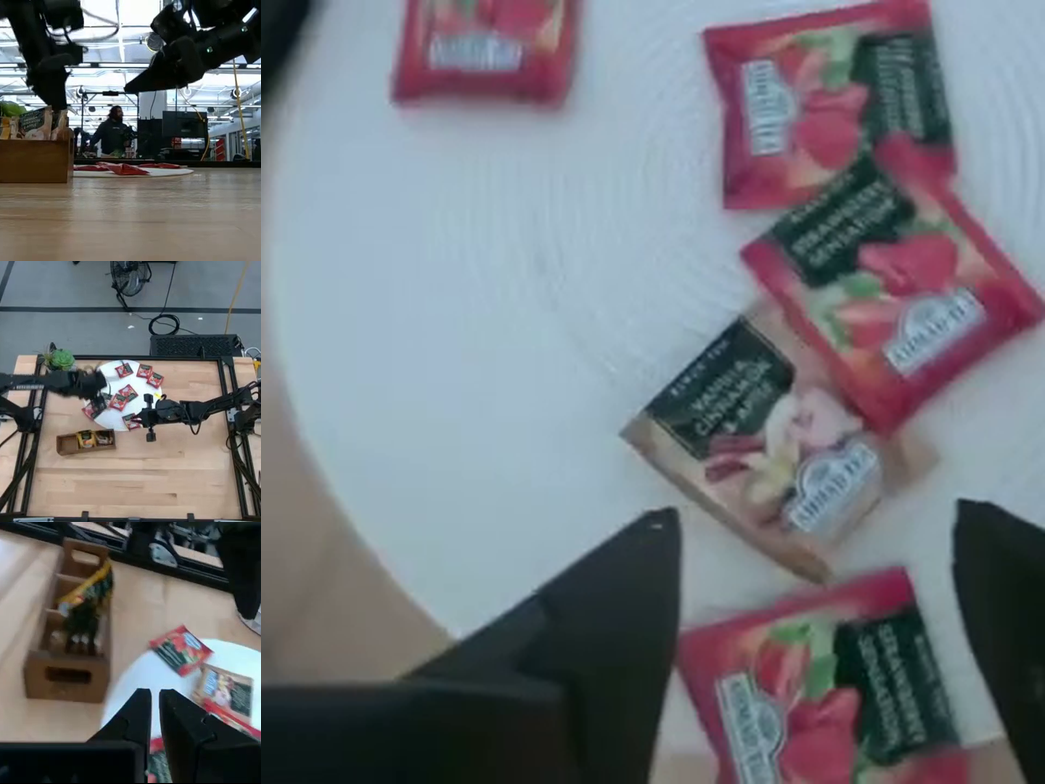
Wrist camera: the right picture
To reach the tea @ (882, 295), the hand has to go right.
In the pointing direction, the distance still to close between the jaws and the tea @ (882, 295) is 11.7 centimeters.
